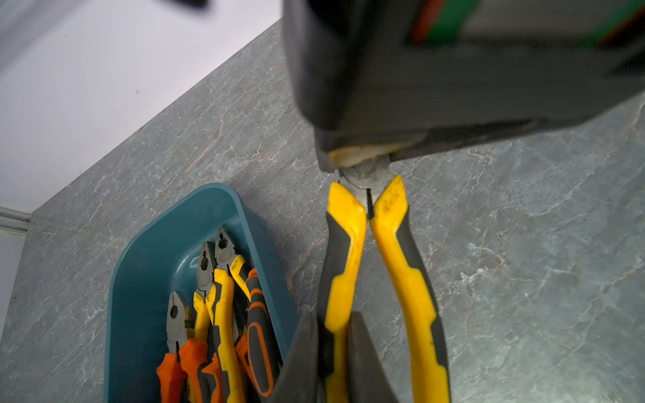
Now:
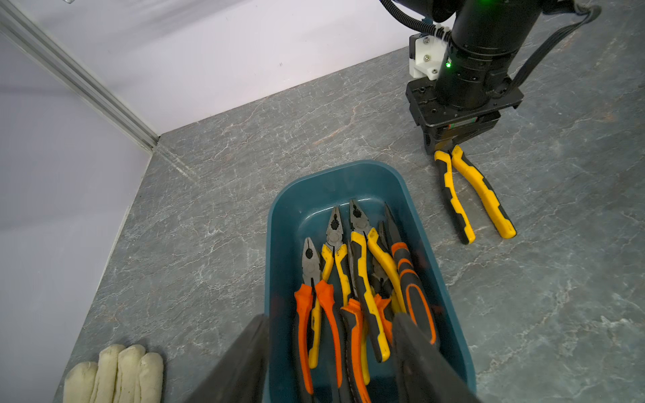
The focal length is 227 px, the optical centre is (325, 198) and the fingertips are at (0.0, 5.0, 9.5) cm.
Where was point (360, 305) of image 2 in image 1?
[221, 359]
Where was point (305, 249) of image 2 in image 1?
[169, 308]
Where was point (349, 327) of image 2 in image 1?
[211, 390]
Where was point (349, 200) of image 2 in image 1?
[217, 229]
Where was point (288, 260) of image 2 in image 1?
[156, 327]
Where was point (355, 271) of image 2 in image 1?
[213, 319]
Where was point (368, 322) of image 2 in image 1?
[222, 382]
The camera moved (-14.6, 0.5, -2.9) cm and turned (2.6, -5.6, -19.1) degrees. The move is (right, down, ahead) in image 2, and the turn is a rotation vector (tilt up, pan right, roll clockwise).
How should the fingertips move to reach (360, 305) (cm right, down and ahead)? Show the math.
Match in image 1: (221, 359)
Lens distortion: small
With the camera's turn undone = (221, 359) rotated by (-2.6, 5.6, 19.1) degrees = (197, 327)
Shift in x = 197 − 360 = -163 px
Pixels from centre = 197 − 325 = -128 px
Depth = (focal length × move right − pixels from centre × move ahead) ÷ shift = (227 × (-14.6) − (-128) × (-2.9)) ÷ (-163) = (-3314.2 − 371.2) ÷ (-163) = -3685.4 ÷ (-163) = 22.6 cm
Right of the camera ≈ 3.5 cm
Down from the camera ≈ 10.0 cm
Offset = (right, down, depth) − fingertips = (3.5, 10.0, 22.6) − (0.0, 5.0, 9.5) = (3.5, 5.0, 13.1) cm
Between the fingers? no
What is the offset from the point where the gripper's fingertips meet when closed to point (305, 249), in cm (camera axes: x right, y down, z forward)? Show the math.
Match in image 1: (169, 308)
Lens distortion: small
With the camera's turn undone = (169, 308) rotated by (-2.6, 5.6, 19.1) degrees = (170, 262)
Shift in x = 170 − 305 = -135 px
Pixels from centre = 170 − 325 = -155 px
Depth = (focal length × move right − pixels from centre × move ahead) ÷ shift = (227 × (-14.6) − (-155) × (-2.9)) ÷ (-135) = (-3314.2 − 449.5) ÷ (-135) = -3763.7 ÷ (-135) = 27.9 cm
Right of the camera ≈ -2.5 cm
Down from the camera ≈ 5.9 cm
Offset = (right, down, depth) − fingertips = (-2.5, 5.9, 27.9) − (0.0, 5.0, 9.5) = (-2.5, 0.9, 18.4) cm
Between the fingers? no
